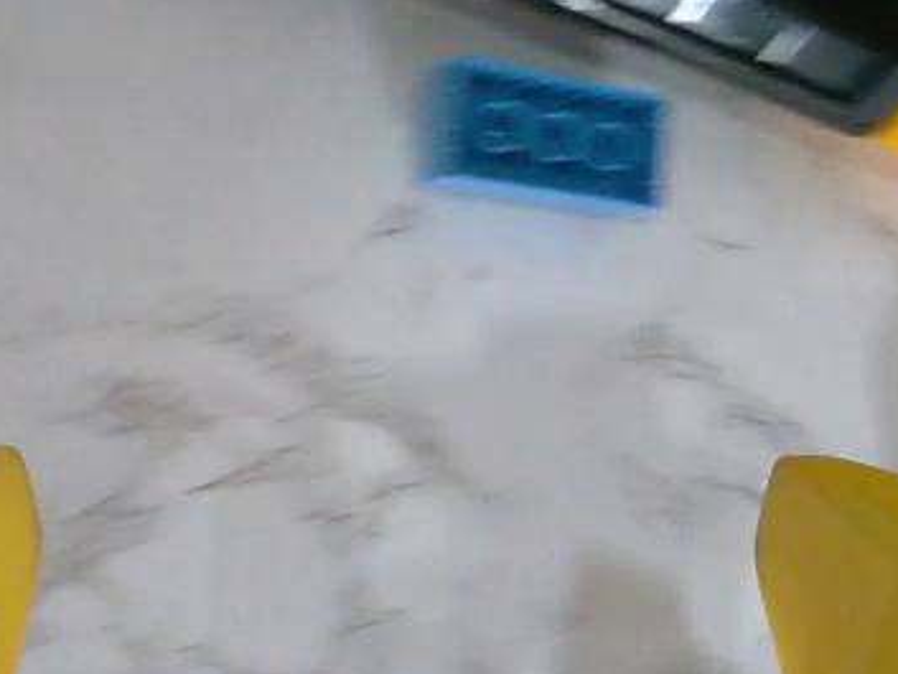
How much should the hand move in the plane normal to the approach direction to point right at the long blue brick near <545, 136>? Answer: It's 3.8cm to the right and 4.4cm down.
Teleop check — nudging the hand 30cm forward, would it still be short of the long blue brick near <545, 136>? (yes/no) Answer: no
